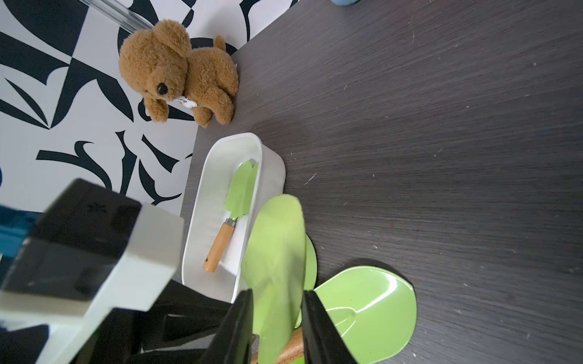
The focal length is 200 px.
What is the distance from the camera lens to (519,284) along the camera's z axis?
0.139 meters

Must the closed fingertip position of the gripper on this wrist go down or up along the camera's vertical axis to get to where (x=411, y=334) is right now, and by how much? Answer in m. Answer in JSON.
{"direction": "down", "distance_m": 0.067}

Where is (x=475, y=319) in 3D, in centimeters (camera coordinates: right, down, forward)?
(14.3, 9.3, 15.0)

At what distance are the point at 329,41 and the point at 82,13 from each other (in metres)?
0.606

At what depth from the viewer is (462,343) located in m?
0.151

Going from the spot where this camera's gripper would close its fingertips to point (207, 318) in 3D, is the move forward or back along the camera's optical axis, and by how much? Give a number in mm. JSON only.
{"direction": "forward", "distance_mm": 44}

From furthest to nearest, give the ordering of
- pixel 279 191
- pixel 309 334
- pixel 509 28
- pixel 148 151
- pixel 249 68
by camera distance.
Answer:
pixel 148 151, pixel 249 68, pixel 279 191, pixel 509 28, pixel 309 334

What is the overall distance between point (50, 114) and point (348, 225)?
652 millimetres

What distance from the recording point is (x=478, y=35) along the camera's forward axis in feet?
0.606

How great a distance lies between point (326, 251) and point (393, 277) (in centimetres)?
7.5

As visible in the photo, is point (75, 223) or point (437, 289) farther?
point (437, 289)

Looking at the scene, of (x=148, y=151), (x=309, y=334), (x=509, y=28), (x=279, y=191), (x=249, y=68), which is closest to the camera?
(x=309, y=334)

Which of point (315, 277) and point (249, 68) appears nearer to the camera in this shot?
point (315, 277)

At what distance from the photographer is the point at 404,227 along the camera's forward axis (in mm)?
193

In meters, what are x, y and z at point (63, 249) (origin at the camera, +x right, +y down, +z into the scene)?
(-0.069, 0.020, 0.065)

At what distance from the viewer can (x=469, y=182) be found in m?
0.168

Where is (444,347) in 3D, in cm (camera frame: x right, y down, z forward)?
(12.7, 11.8, 15.8)

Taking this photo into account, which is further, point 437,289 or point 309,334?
point 437,289

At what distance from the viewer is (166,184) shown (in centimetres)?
60.7

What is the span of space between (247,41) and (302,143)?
35.6cm

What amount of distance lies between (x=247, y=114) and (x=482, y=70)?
357 mm

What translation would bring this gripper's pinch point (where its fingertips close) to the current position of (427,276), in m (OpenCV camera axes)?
(0.124, 0.023, 0.078)

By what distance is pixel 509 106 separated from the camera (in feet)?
0.527

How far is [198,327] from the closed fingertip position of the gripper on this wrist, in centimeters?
7.8

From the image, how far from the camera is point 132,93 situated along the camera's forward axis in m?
0.557

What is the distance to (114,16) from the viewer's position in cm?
52.7

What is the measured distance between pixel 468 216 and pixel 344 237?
109mm
